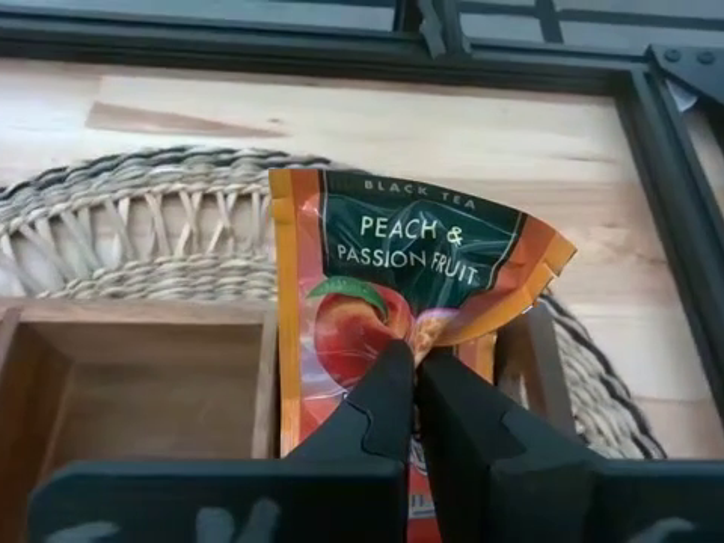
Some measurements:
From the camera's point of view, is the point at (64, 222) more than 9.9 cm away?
Yes.
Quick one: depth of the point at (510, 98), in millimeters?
Estimated at 286 mm.
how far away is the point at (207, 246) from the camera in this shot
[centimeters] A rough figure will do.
Estimated at 22 cm.
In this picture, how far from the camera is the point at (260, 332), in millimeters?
Maybe 154 mm.
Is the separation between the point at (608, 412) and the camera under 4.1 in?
No.
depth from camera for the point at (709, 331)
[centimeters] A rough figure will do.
It's about 21 cm away.
